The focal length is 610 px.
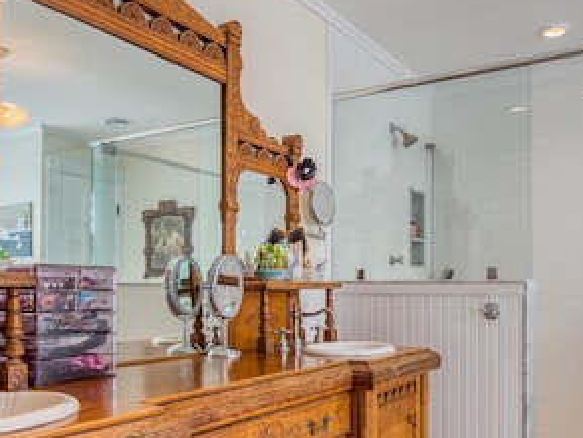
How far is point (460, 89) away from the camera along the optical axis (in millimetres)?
3091

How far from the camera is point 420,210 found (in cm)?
325

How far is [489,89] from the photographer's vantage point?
303 centimetres

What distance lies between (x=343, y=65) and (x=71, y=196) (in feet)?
6.40

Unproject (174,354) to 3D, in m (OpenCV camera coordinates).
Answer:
(-0.39, 0.46, 2.03)

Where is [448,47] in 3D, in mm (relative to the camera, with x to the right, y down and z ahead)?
(915, -981, 3632)

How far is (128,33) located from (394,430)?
61.5 inches

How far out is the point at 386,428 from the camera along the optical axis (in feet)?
6.49

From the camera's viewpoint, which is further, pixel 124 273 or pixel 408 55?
pixel 408 55

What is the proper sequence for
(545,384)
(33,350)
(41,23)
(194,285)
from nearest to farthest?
1. (33,350)
2. (41,23)
3. (194,285)
4. (545,384)

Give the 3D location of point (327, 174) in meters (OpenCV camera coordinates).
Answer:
(0.19, -0.21, 3.11)

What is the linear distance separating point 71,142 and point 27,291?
20.1 inches

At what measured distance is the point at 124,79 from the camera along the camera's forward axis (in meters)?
1.99

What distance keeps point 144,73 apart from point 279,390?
1.13 metres

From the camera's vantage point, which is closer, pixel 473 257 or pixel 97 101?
pixel 97 101

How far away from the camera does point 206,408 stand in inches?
52.5

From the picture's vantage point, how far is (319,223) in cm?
299

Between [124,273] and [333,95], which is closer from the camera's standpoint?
[124,273]

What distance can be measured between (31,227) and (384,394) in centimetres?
119

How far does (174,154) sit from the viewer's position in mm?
2188

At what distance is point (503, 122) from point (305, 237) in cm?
114

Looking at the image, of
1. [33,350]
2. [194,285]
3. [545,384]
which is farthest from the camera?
[545,384]

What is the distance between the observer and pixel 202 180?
7.53 feet
